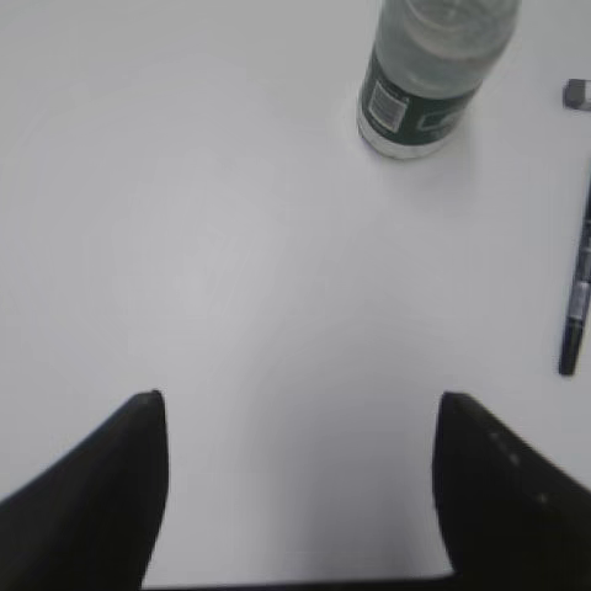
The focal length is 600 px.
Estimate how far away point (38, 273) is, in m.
0.348
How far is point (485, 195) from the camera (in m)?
0.356
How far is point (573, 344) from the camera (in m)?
0.333
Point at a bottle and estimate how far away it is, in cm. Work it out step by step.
Pixel: (437, 48)
Edge pixels: (370, 57), (479, 85)
Size in pixels = sqrt((479 - 370)^2 + (85 - 57)^2) = 113 px
Physical size ≈ 5.2 cm
Depth = focal length * physical size / size in pixels = 600 * 5.2 / 113 = 27.6 cm
